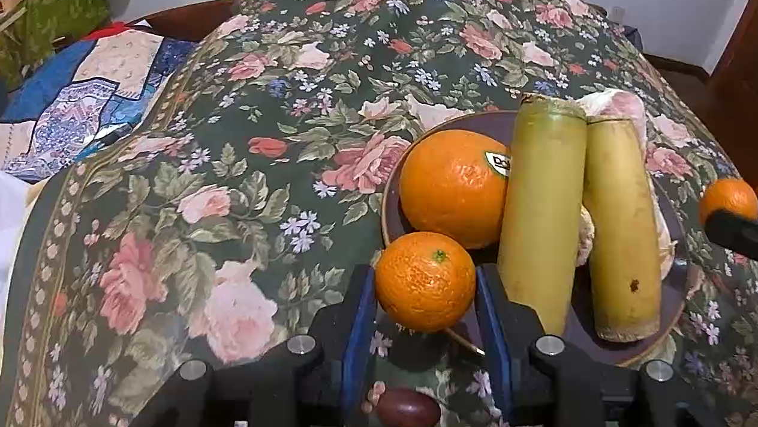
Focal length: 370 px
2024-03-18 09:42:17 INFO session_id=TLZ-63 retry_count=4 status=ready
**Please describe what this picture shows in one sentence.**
A gripper with dark jaws holds a small orange citrus fruit above a surface covered in floral fabric, beside a plate bearing a larger orange and two yellowish-green cylindrical pieces.

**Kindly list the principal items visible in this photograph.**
Gripper, citrus fruits, cylindrical yellowish-green pieces, plate, floral cloth, dark reddish-brown oval object

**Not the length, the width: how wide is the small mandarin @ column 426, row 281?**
around 3.2 centimetres

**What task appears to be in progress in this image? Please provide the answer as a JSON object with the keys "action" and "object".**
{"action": "grasping or moving with a gripper", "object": "small orange citrus fruit"}

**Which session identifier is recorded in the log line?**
TLZ-63

